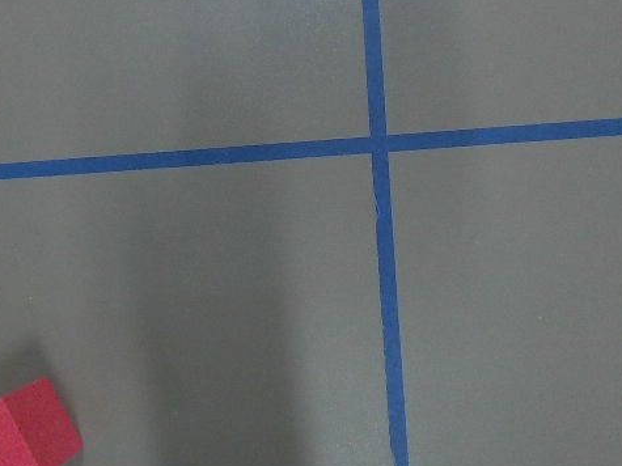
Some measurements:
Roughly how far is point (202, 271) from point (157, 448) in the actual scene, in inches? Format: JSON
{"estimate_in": 4.4}

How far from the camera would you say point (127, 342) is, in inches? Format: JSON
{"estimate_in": 14.7}

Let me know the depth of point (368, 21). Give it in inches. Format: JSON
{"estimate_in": 14.2}

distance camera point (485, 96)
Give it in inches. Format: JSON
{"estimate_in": 14.2}

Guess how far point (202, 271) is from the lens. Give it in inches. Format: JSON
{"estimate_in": 14.6}

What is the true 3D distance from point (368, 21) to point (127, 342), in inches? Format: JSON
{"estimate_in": 9.7}

